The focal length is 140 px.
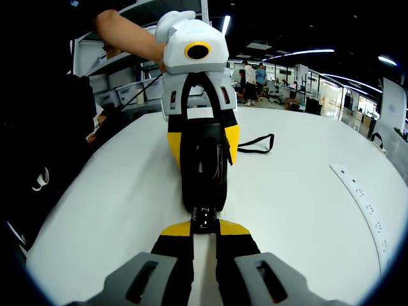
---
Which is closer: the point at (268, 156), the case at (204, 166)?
case at (204, 166)
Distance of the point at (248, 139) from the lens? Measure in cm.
28.9
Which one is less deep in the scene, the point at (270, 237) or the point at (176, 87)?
point at (270, 237)
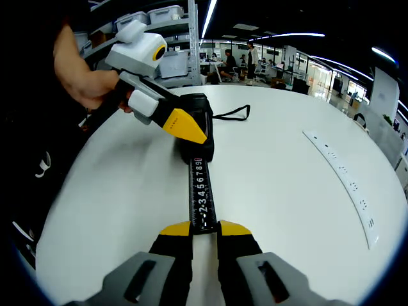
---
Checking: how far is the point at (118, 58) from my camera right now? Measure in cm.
10.8
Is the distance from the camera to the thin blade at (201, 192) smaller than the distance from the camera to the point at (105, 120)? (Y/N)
Y
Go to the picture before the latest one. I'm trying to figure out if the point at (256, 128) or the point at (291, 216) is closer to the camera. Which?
point at (291, 216)
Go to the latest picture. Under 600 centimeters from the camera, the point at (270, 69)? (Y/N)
Y
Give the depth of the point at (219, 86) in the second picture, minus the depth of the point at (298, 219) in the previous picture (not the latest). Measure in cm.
45.7
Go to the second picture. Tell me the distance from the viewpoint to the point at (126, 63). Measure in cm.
11.5
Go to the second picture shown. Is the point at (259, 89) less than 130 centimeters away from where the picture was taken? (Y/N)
Y
